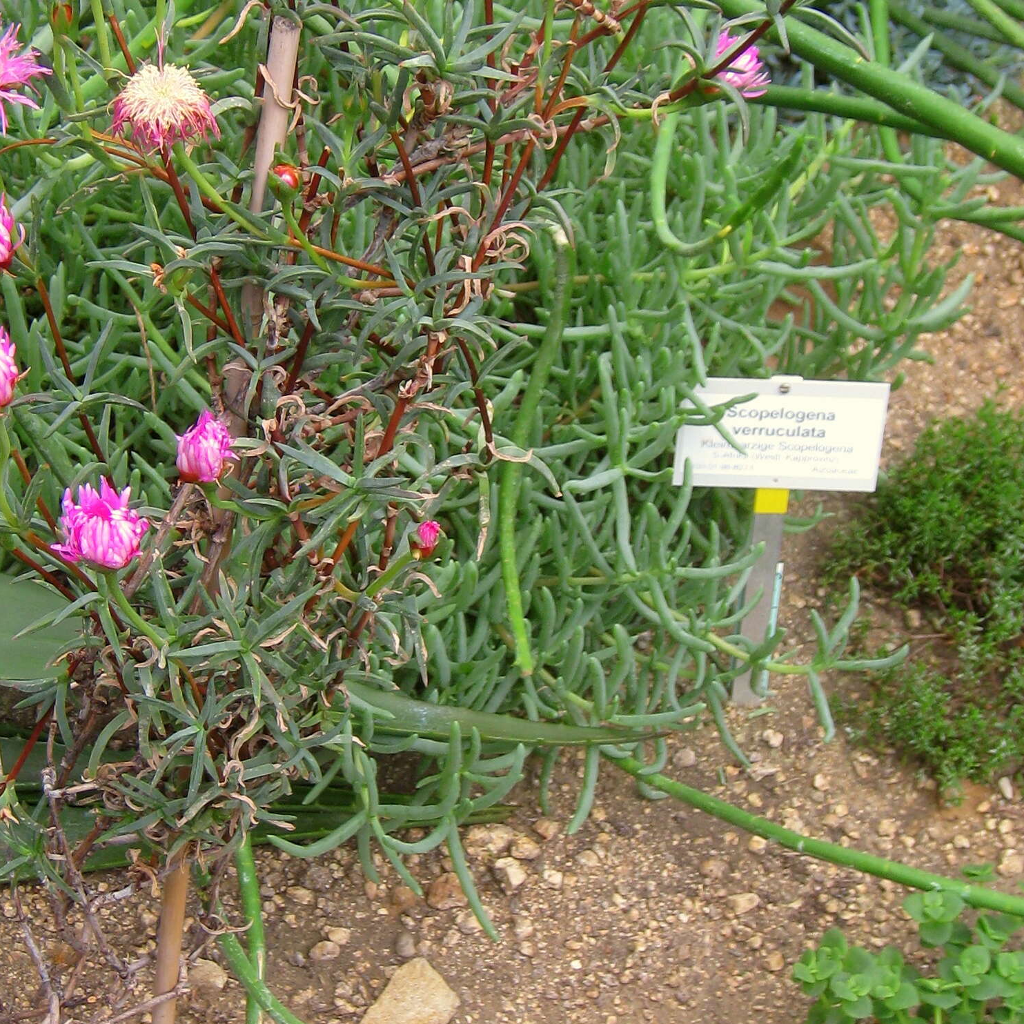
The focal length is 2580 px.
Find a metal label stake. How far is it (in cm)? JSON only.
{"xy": [762, 588], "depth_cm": 137.7}
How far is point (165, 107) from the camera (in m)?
0.915
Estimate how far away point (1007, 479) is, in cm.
152.4
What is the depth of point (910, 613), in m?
1.528
